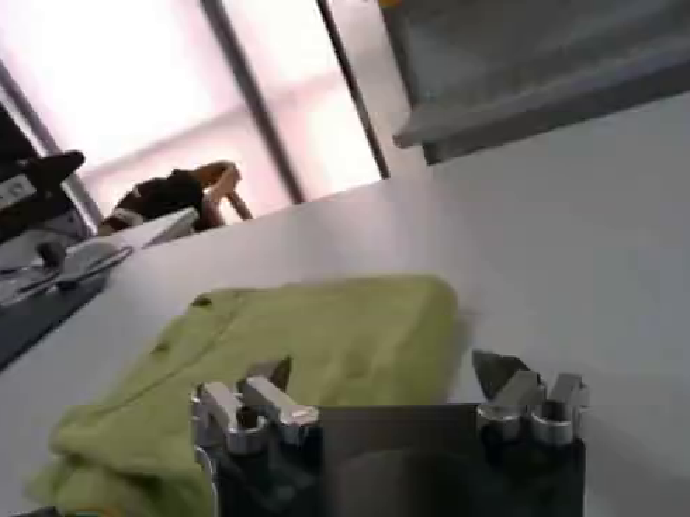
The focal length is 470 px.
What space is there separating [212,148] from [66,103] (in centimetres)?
78.1

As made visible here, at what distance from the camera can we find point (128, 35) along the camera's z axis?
199.7 centimetres

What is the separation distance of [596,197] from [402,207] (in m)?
0.21

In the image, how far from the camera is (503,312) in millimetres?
285

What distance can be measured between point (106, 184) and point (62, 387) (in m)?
2.28

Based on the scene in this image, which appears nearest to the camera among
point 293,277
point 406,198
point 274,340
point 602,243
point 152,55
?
point 602,243

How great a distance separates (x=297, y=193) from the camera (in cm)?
206.9

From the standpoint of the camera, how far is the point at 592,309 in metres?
0.25

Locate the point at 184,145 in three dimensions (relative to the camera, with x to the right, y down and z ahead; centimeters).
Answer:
(-72.8, -51.5, 217.9)

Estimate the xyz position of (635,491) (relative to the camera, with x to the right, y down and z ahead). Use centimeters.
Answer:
(10.7, 8.5, 16.1)

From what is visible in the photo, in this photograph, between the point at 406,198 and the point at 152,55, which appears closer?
the point at 406,198

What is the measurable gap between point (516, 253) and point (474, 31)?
119.4 centimetres

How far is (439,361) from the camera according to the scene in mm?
269

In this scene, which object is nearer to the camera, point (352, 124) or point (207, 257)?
point (207, 257)

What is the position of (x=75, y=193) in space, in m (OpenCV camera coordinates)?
(-1.385, -0.335, 2.476)

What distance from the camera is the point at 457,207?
18.03 inches

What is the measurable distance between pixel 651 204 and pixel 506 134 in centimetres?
113.6

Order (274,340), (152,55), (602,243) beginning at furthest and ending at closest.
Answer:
(152,55) → (274,340) → (602,243)

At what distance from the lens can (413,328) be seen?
0.945 ft

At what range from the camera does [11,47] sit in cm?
223.1

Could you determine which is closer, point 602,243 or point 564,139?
point 602,243

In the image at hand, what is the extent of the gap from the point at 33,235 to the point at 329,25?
2.832 ft

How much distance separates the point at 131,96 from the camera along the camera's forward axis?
214.3 cm
